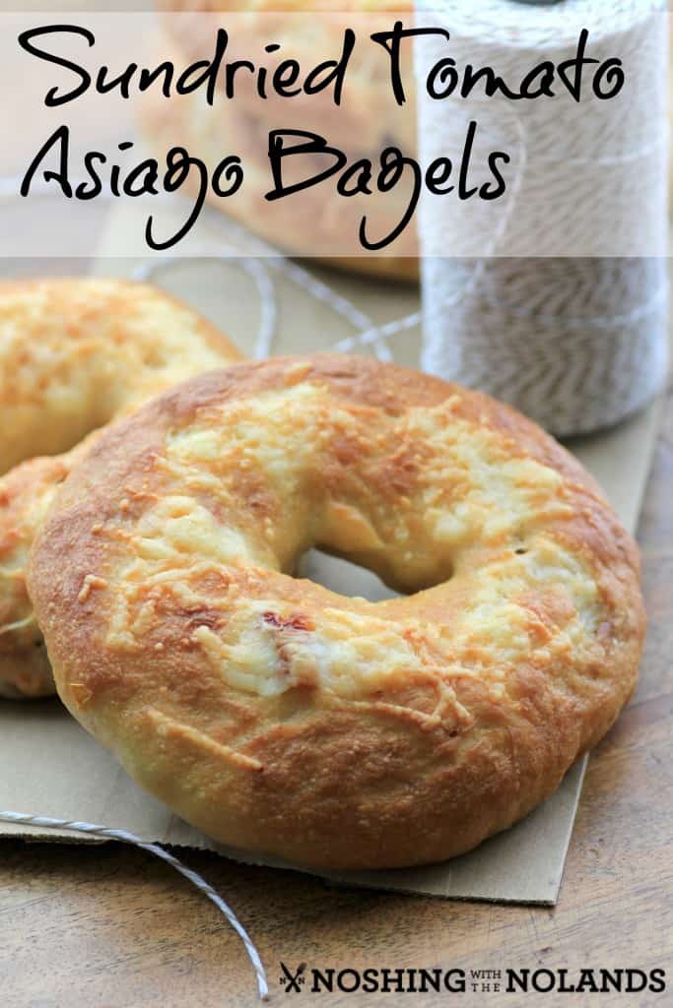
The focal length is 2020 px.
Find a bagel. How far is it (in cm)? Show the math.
Position in the image: (316, 658)
Endpoints: (33, 556), (639, 658)
Size in pixels = √((639 - 33)² + (658 - 556)²) = 615 px
Actual size ≈ 11.3 cm
Distance from the camera = focal length · actual size / size in pixels = 2020 · 11.3 / 615 = 37.1 cm
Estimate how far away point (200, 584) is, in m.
0.37
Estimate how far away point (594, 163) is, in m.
0.42
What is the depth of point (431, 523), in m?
0.39
